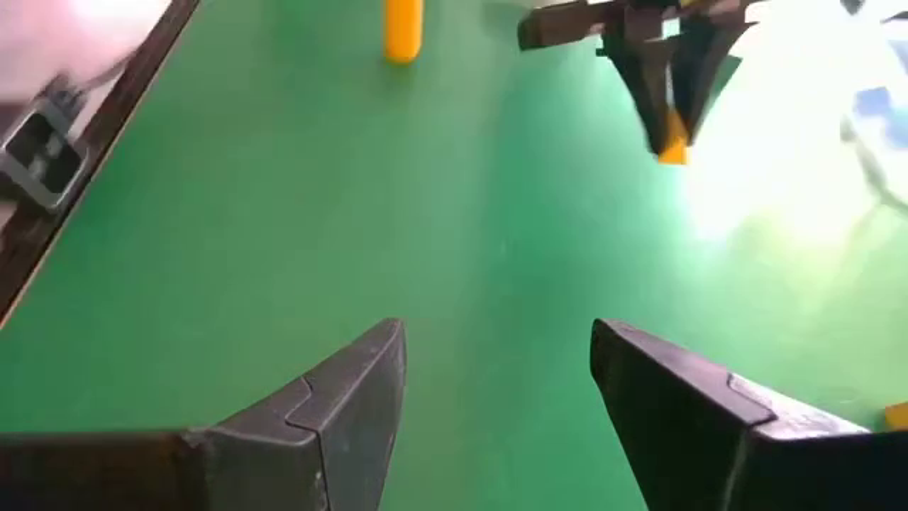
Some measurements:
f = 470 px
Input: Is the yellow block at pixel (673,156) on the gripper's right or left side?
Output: right
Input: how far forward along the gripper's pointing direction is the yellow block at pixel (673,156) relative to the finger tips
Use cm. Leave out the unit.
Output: 22
